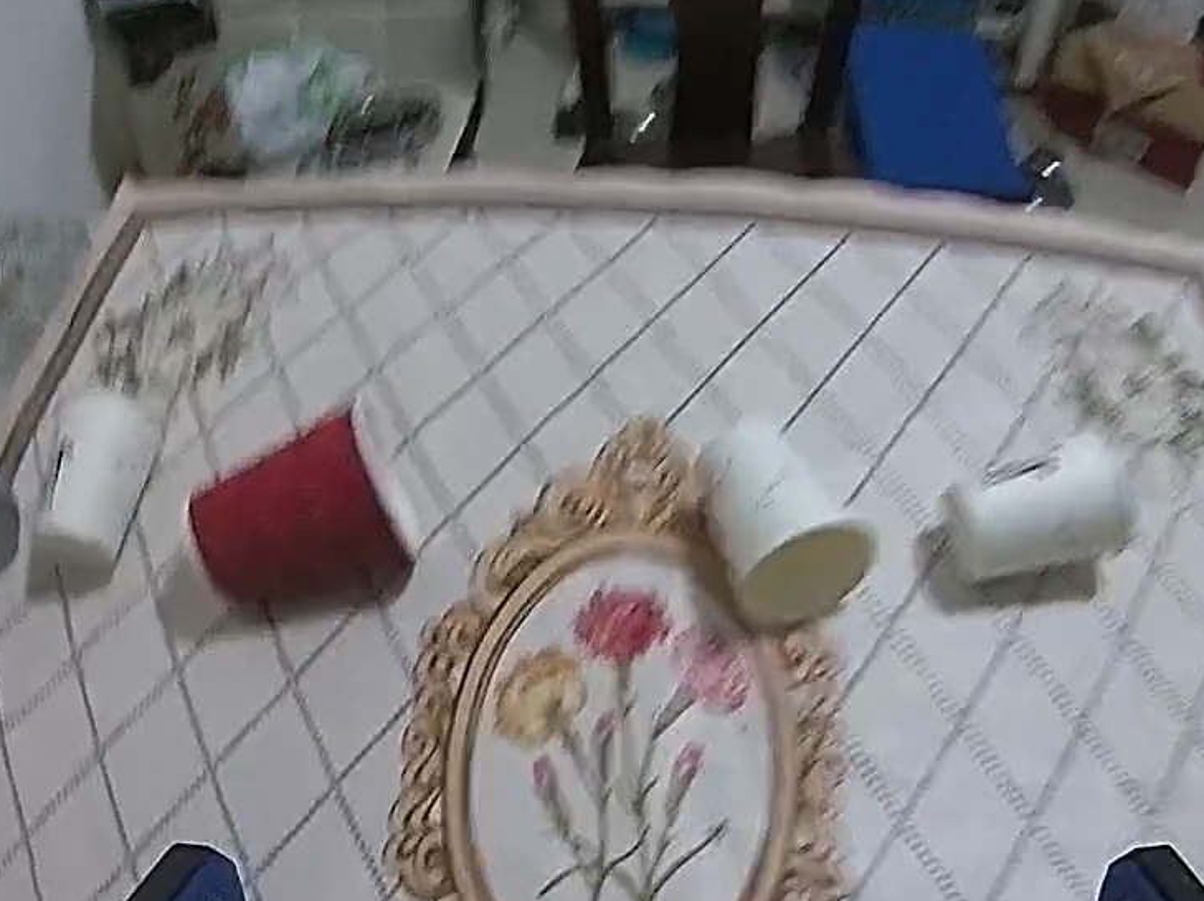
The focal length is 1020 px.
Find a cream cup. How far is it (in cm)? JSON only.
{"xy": [778, 520], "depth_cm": 47.6}
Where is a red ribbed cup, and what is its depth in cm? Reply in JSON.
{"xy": [298, 512], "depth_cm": 47.0}
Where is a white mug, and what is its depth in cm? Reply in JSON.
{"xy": [1034, 512], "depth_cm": 50.0}
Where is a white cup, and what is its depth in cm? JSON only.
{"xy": [90, 479], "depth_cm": 49.4}
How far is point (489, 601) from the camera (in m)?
0.523
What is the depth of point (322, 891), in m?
0.435
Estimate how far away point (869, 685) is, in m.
0.504
